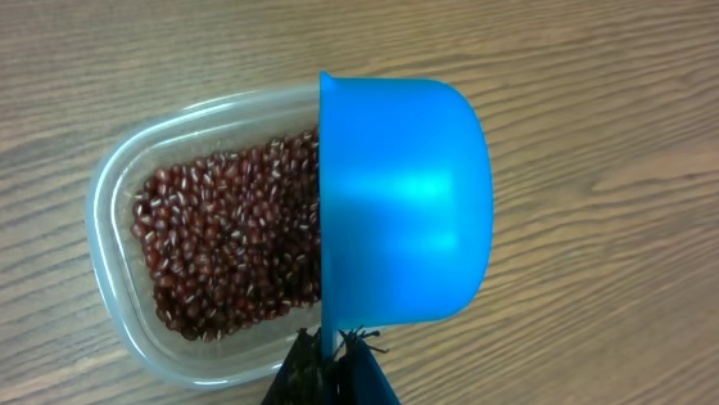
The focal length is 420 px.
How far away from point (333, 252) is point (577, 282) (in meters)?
0.28

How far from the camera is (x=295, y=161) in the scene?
0.698 feet

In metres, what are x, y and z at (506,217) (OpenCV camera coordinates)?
(0.105, 0.011, 0.302)

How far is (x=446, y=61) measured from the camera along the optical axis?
301 millimetres

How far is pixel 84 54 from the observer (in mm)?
225

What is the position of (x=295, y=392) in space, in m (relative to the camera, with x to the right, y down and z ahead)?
(-0.010, 0.030, 0.065)

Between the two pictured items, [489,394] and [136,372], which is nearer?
[136,372]

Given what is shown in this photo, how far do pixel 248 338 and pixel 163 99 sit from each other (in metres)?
0.15

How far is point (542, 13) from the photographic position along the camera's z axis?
33.4 cm

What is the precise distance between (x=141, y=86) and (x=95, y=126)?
34 millimetres

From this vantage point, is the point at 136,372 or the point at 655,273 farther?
the point at 655,273

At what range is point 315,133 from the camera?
0.716 feet

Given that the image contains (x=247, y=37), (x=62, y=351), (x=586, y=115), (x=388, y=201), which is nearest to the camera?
(x=388, y=201)

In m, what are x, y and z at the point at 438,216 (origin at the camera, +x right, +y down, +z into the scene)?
(0.020, 0.004, 0.106)

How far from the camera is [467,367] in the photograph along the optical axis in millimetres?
280

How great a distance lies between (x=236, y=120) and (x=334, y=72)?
107mm

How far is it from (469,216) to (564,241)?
0.800 feet

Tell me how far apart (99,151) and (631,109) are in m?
0.39

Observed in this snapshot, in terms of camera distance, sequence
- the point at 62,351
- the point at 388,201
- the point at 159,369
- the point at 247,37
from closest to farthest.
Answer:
the point at 388,201 < the point at 159,369 < the point at 62,351 < the point at 247,37

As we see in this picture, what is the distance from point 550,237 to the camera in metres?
0.31

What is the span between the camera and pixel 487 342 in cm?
28.7

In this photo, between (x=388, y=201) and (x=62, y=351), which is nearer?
(x=388, y=201)

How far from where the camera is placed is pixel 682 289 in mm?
351
